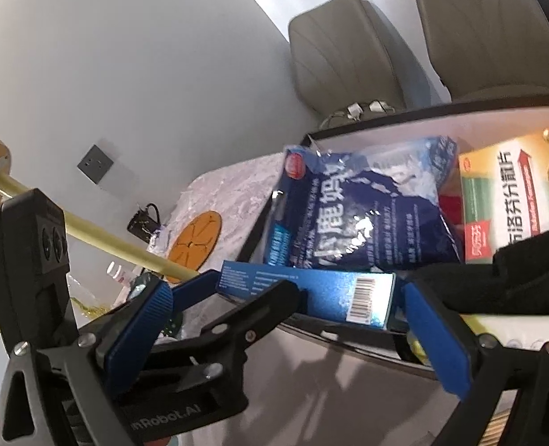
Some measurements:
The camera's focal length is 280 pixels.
(1) Is it the point at [376, 34] or the point at [263, 138] that's farther from the camera?
Solution: the point at [263, 138]
(2) Could you check which is nearer to the camera, the point at [309, 120] or the point at [335, 242]?
Solution: the point at [335, 242]
(3) Which is nearer to the camera, would you say: the point at [436, 0] or the point at [428, 295]?
Solution: the point at [428, 295]
(4) The point at [353, 431] is how far from the camera?
Solution: 18.7 centimeters
